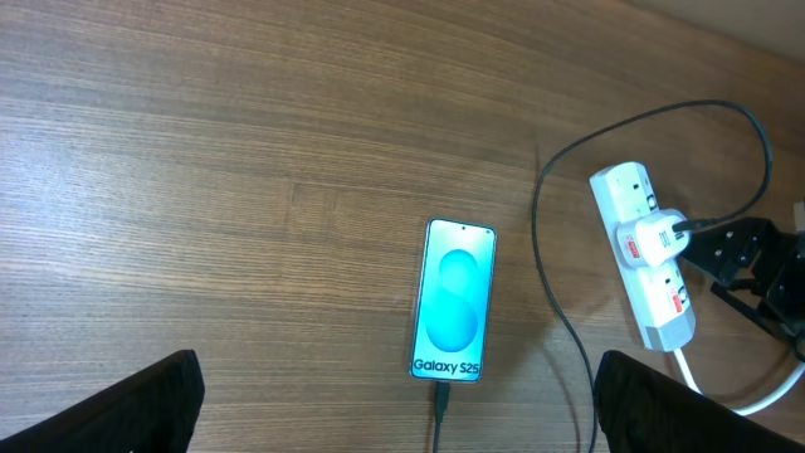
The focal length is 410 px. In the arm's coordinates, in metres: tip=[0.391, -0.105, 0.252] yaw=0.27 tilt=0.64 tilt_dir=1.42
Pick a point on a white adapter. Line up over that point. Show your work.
White adapter: pixel (647, 244)
Spot straight below the gripper: (310, 301)
Gap right in the image: about 0.319 m
Gap up in the image: about 0.056 m
Image right, in the arm's axes = (cos(yaw), sin(yaw)) = (cos(0.27), sin(0.27)) = (0.964, 0.267)
Image up, in the arm's axes = (-sin(yaw), cos(yaw)) = (-0.267, 0.964)
Move = gap right * image right + gap up * image up = 0.319 * (0.964, 0.267) + 0.056 * (-0.267, 0.964) = (0.293, 0.139) m
New position = tip + move = (0.391, -0.105) + (0.293, 0.139) = (0.684, 0.034) m
Distance to move = sqrt(0.293^2 + 0.139^2) = 0.324 m
Lined up before the move (within 0.02 m)? 0.324 >= 0.02, so no
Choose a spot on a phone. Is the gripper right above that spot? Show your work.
Phone: pixel (459, 243)
Spot straight below the gripper: (310, 301)
Gap right in the image: about 0.136 m
Gap up in the image: about 0.054 m
Image right, in the arm's axes = (cos(yaw), sin(yaw)) = (cos(0.27), sin(0.27)) = (0.964, 0.267)
Image up, in the arm's axes = (-sin(yaw), cos(yaw)) = (-0.267, 0.964)
Move = gap right * image right + gap up * image up = 0.136 * (0.964, 0.267) + 0.054 * (-0.267, 0.964) = (0.117, 0.088) m
New position = tip + move = (0.391, -0.105) + (0.117, 0.088) = (0.508, -0.017) m
Distance to move = sqrt(0.117^2 + 0.088^2) = 0.146 m
Lined up (within 0.02 m)? 0.146 >= 0.02, so no
